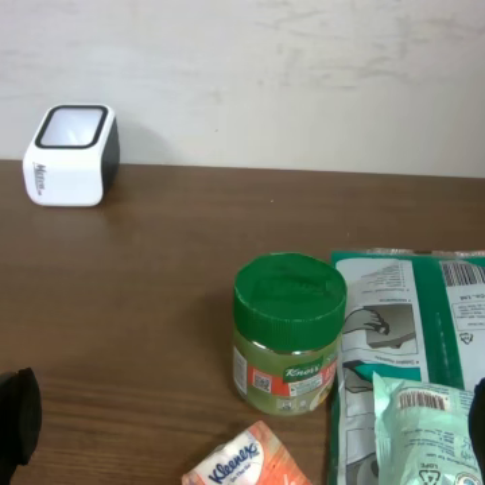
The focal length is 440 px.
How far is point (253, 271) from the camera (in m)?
0.26
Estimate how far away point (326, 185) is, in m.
0.57
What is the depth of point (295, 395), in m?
0.26
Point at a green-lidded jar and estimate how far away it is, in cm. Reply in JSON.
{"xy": [291, 288], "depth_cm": 25.1}
